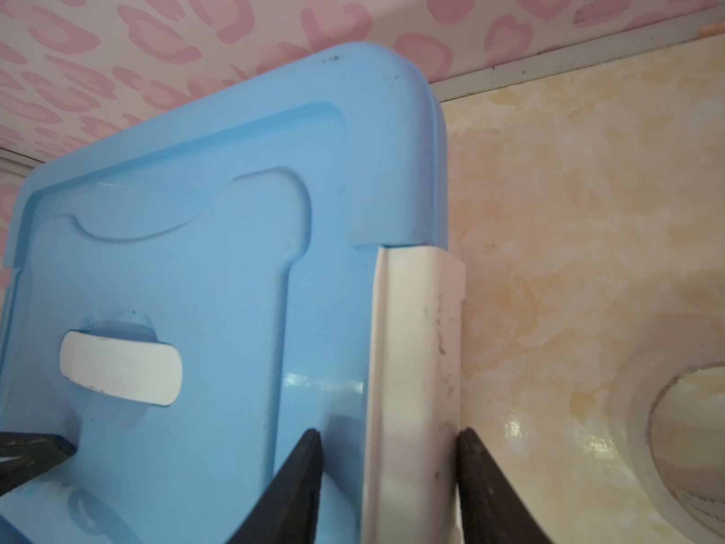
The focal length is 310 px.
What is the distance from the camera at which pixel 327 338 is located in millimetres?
100

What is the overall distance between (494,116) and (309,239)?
0.762ft

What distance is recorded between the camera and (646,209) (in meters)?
0.197

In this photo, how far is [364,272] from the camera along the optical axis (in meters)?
0.097

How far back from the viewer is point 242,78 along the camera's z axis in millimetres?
352

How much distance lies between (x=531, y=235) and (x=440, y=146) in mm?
172

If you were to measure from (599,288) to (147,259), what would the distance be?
10.96 inches

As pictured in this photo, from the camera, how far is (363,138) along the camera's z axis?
0.099m

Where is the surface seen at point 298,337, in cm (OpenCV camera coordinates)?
(-2.1, 2.1, 10.7)

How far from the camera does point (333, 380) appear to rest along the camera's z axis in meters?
0.097

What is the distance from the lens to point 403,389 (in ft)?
0.276

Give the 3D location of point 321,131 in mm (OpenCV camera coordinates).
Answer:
(-15, -48, 114)

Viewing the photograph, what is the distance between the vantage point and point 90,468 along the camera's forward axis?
0.158m

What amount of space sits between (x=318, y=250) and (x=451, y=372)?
5.7 centimetres

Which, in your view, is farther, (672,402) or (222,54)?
(222,54)

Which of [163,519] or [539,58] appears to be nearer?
[163,519]

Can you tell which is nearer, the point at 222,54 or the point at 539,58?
the point at 539,58

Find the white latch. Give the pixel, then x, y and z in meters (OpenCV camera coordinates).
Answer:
(418, 329), at (0.016, 0.015, 0.084)
